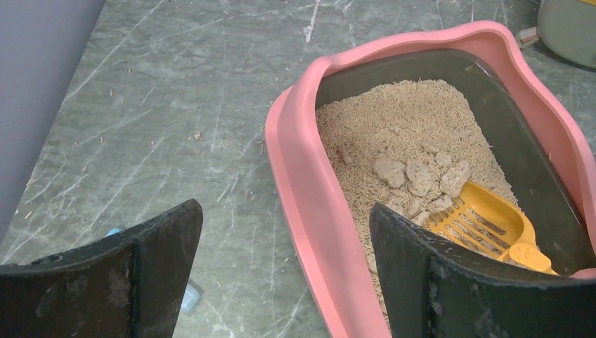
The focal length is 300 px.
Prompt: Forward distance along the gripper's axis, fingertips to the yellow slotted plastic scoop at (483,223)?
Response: 0.083 metres ahead.

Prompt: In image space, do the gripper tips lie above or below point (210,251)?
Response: The gripper tips appear above point (210,251) in the picture.

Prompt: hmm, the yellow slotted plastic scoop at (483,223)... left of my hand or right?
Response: Confirmed: right.

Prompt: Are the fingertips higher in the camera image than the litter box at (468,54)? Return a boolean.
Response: False.

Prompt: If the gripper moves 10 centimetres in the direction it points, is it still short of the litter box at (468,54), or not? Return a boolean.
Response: True

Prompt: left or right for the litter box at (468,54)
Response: I'm going with right.

